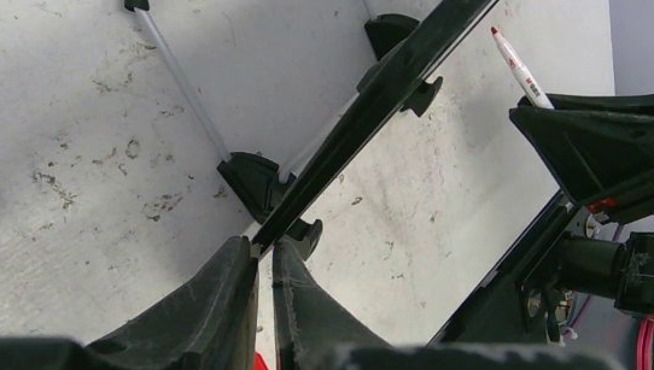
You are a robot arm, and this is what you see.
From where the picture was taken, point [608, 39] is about 68.8 centimeters away.
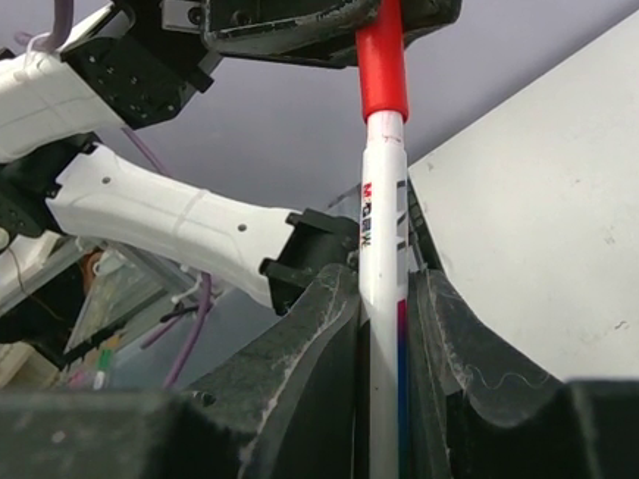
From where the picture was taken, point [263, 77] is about 72.5 centimeters away.
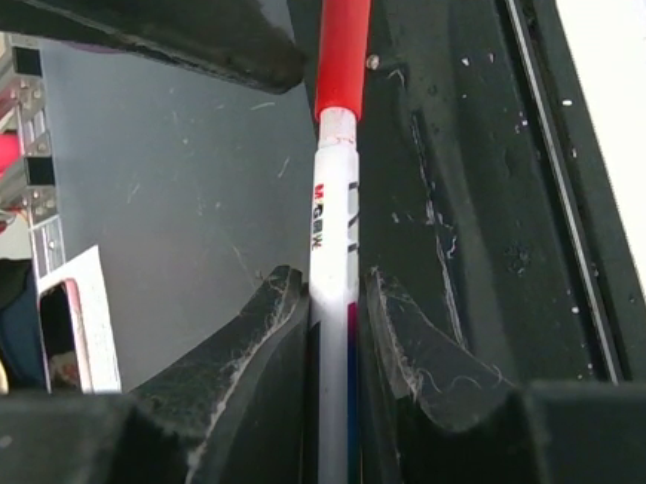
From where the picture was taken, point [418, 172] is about 33.9 centimeters away.
